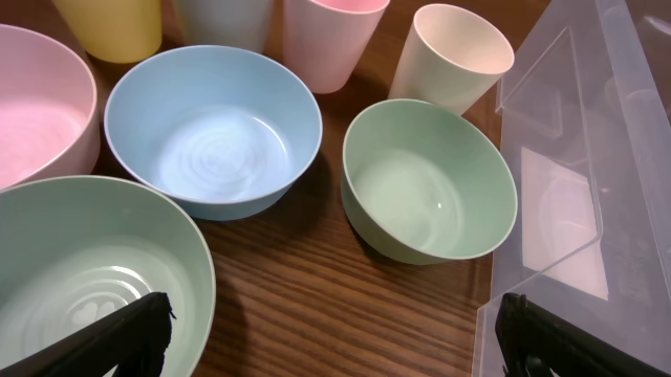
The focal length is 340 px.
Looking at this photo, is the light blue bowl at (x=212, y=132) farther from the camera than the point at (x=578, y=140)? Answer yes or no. yes
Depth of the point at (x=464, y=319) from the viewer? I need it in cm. 21.6 centimeters
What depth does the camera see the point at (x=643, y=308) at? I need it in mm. 106 millimeters
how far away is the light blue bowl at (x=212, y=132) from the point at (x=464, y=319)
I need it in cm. 21.3 centimeters
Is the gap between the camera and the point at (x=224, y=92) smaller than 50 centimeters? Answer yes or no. yes
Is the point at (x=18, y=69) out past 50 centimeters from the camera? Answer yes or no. no
